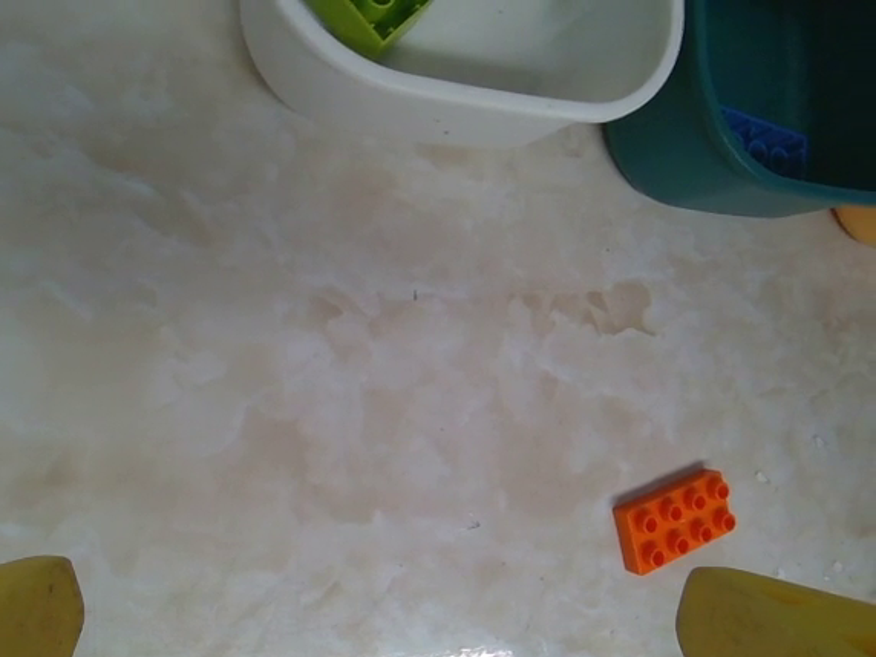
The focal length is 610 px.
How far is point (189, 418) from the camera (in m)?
0.216
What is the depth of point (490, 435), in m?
0.261
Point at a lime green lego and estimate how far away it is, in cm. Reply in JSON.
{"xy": [366, 26], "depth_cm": 21.8}
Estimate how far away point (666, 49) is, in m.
0.219
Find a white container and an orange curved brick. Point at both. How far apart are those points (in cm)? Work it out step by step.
White container: at (489, 72), depth ≈ 26.4 cm
Orange curved brick: at (680, 516), depth ≈ 28.2 cm
Gap in the image plane ≈ 22.1 cm
Depth gap = 28.2 - 26.4 = 1.8 cm
Total distance = √(gap in the image plane² + depth gap²) = √(22.1² + 1.8²) = 22.2 cm
